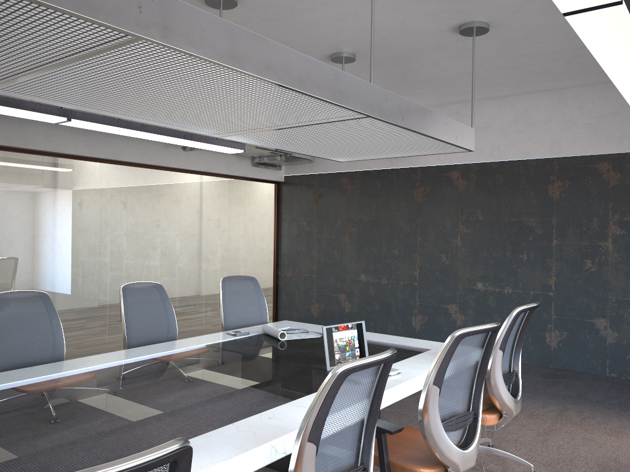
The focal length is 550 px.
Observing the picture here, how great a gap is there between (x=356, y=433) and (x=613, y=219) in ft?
17.3

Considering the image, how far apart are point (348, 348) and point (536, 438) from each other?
200cm

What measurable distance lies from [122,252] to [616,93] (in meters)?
6.17

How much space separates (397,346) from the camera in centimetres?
406

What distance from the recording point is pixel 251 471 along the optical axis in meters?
2.07

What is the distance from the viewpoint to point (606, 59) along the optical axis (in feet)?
8.73

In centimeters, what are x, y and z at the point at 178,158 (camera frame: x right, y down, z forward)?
(-185, -105, 741)

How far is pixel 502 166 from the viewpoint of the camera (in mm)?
6959

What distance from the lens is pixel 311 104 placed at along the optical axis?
122 inches

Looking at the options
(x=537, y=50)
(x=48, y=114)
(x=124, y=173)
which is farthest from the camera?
(x=124, y=173)

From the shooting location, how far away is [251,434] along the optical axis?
2.24m

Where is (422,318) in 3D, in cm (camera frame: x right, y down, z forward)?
(150, 115, 762)

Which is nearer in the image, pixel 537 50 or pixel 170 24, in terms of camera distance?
pixel 170 24

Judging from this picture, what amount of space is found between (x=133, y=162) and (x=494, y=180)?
4.61 meters

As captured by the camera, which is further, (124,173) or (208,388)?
(124,173)

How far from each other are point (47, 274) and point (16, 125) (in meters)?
1.65

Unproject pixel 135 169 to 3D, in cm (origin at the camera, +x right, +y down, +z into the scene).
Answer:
(-231, -86, 701)

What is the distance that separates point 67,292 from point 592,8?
5977 mm

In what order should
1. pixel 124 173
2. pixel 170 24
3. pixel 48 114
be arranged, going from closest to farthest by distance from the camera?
pixel 170 24 → pixel 48 114 → pixel 124 173

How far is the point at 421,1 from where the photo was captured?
4.14 metres

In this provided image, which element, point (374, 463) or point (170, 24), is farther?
point (374, 463)

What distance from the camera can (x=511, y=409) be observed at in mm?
3401

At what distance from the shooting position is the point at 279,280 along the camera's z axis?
922 centimetres
